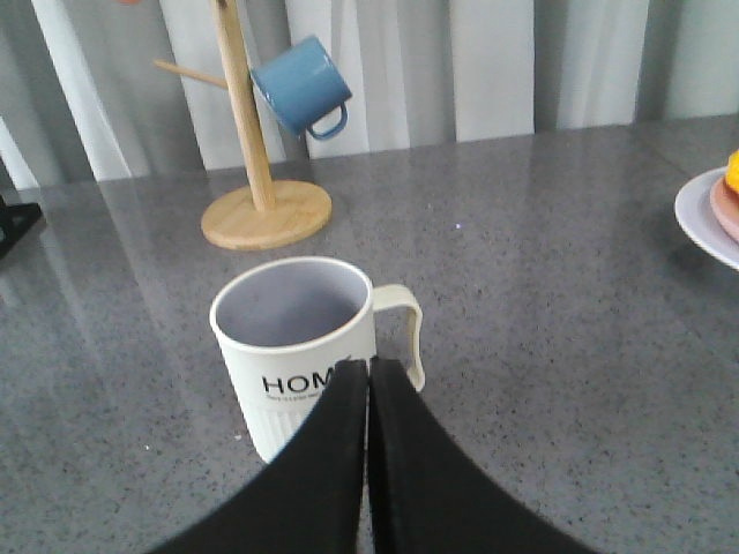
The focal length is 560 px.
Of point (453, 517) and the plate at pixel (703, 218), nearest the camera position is point (453, 517).
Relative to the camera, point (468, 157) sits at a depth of 651 mm.
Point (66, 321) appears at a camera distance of 458 mm.
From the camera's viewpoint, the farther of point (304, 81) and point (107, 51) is point (107, 51).
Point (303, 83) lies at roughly 489 mm from the camera.
